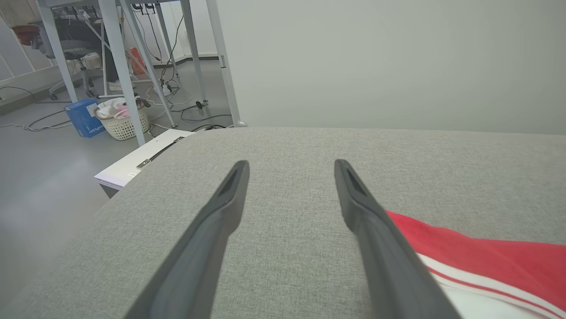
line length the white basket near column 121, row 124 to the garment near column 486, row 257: 153.0 cm
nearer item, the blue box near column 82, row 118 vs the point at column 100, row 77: the blue box near column 82, row 118
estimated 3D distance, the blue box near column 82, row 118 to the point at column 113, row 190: 99.7 cm
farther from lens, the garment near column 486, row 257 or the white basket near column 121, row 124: the white basket
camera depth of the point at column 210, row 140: 43.3 cm
